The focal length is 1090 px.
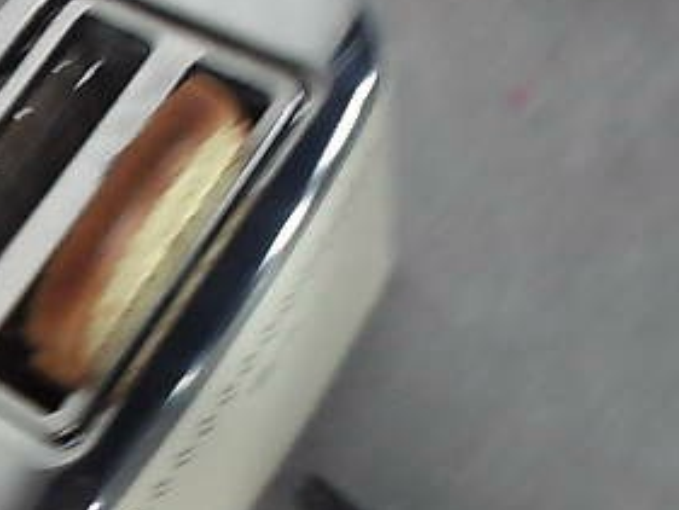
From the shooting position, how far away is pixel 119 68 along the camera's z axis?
421 mm

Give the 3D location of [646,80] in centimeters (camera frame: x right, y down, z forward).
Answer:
(15.7, -9.0, 60.2)

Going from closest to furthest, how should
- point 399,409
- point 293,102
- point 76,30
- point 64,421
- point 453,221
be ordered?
point 64,421 → point 293,102 → point 76,30 → point 399,409 → point 453,221

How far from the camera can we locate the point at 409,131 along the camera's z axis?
1.963 feet

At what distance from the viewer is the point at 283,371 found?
430 millimetres

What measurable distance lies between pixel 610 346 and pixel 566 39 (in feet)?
0.579

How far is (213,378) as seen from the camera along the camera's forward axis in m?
0.360

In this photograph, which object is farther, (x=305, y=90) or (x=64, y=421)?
(x=305, y=90)

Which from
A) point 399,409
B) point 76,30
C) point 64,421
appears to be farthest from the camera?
point 399,409

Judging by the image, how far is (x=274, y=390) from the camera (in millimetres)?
432

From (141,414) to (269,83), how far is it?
0.133m

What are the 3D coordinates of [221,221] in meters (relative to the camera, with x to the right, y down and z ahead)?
(-0.040, -0.012, 0.372)

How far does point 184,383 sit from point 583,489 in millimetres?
236

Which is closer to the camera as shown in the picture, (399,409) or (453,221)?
(399,409)

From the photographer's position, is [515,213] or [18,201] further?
[515,213]

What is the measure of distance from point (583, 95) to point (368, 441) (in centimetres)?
21.9

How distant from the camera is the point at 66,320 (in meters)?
0.344

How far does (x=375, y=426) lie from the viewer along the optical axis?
0.528 m

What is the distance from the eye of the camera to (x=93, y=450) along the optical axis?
337 mm

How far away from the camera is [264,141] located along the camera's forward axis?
1.267 ft

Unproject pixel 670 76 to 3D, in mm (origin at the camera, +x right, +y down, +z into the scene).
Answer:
(169, -92, 602)

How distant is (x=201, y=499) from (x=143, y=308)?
3.73 inches

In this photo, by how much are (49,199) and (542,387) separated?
0.862 ft
